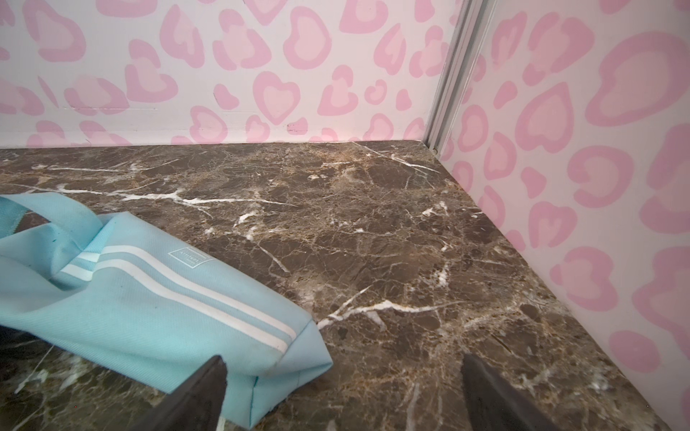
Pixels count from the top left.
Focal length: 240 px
Need to know: does aligning with the bag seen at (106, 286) require a leftward move of the jaws? (Y/N)
Answer:
Y
What's the remaining forward stroke to the bag?
Answer:
6.6cm
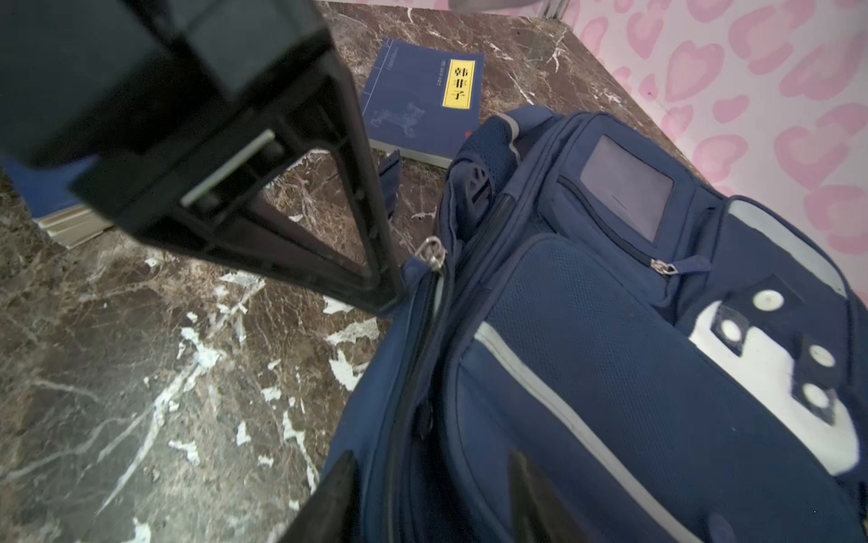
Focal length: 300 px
Need to know: does aligning with the bag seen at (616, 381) require a leftward move of the jaws? (Y/N)
Answer:
N
What's the remaining forward stroke to the book seen at (420, 100)?
Answer:
31.9cm
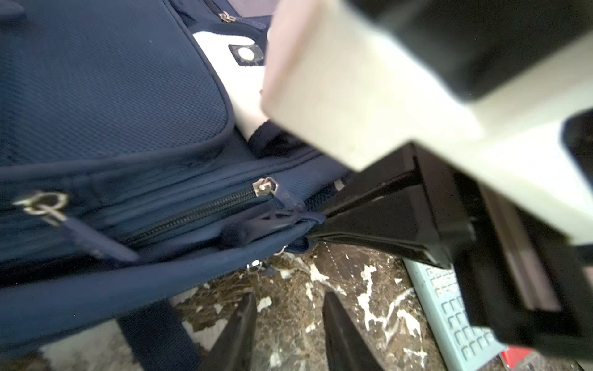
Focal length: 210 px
Need to know: does aligning with the bag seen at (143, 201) require a leftward move of the jaws? (Y/N)
Answer:
Y
What's the remaining forward stroke to the bag?
Answer:
2.0cm
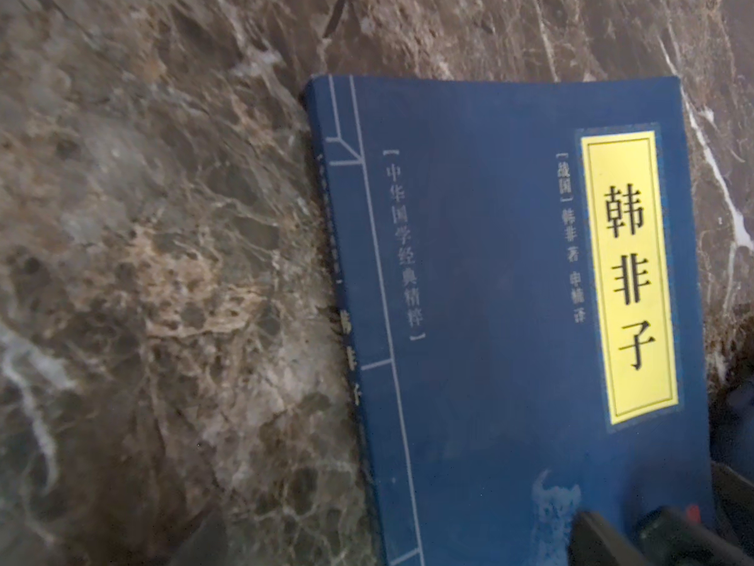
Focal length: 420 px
Need to know: does aligning with the blue book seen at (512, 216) require a leftward move of the jaws? (Y/N)
Answer:
N
What's the remaining forward stroke to the blue book?
Answer:
6.4cm
